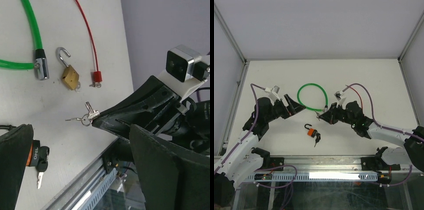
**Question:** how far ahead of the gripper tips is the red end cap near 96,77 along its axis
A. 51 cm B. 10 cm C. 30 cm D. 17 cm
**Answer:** C.

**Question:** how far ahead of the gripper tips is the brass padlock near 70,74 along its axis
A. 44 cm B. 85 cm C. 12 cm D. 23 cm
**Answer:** D.

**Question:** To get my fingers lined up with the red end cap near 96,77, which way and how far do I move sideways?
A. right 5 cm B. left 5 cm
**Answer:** A.

